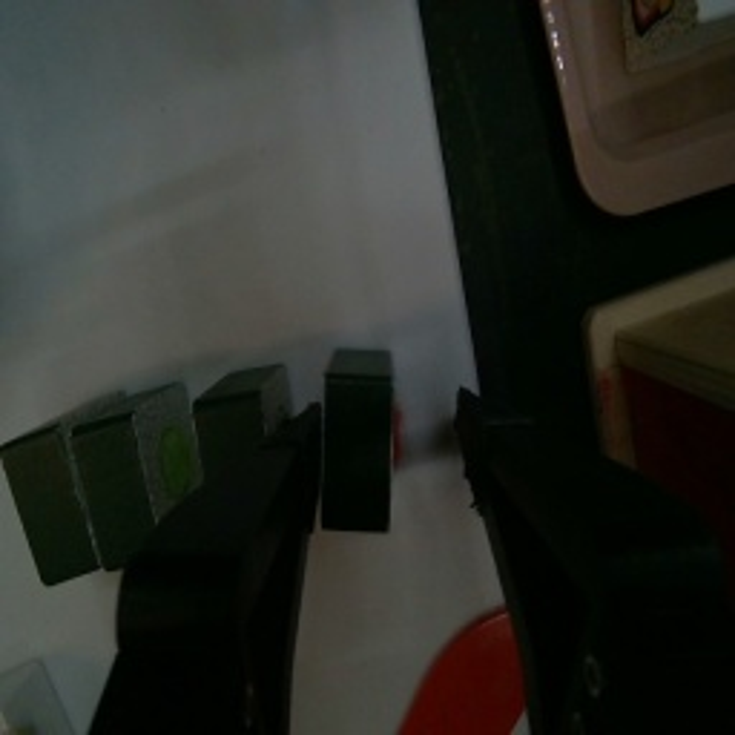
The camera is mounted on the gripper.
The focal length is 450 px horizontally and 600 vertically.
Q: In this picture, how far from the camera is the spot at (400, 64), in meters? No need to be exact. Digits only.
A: 0.16
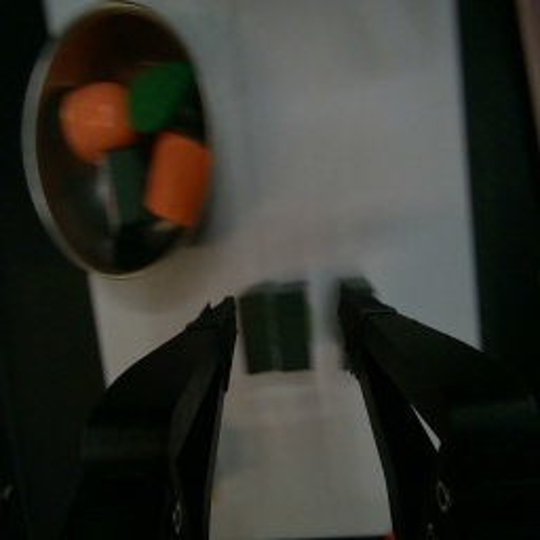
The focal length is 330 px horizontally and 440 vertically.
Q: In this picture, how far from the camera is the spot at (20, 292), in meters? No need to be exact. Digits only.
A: 0.28
